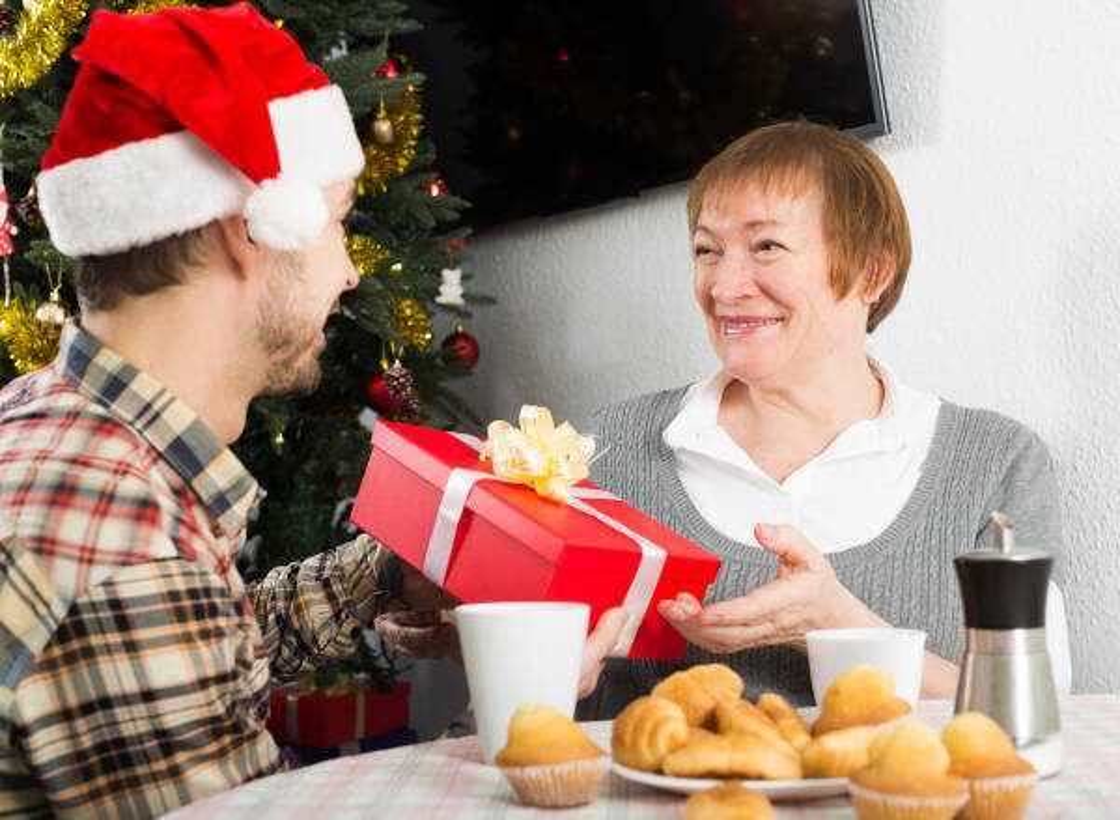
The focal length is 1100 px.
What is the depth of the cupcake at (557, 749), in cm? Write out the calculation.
Edge pixels: (495, 758), (606, 758)
True size ≈ 6.9 cm
Size in pixels = 606 - 495 = 111 px
Depth = focal length · true size / size in pixels = 1100 · 6.9 / 111 = 68.4 cm
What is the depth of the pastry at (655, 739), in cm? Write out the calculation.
Edge pixels: (611, 733), (689, 733)
True size ≈ 5.0 cm
Size in pixels = 689 - 611 = 78 px
Depth = focal length · true size / size in pixels = 1100 · 5.0 / 78 = 70.5 cm
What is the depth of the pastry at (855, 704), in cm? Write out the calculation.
Edge pixels: (812, 725), (911, 708)
True size ≈ 6.6 cm
Size in pixels = √((911 - 812)² + (725 - 708)²) = 100 px
Depth = focal length · true size / size in pixels = 1100 · 6.6 / 100 = 72.6 cm
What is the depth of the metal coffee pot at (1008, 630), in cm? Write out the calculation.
Edge pixels: (1008, 519), (1018, 753)
True size ≈ 15.1 cm
Size in pixels = √((1018 - 1008)² + (753 - 519)²) = 234 px
Depth = focal length · true size / size in pixels = 1100 · 15.1 / 234 = 71.0 cm
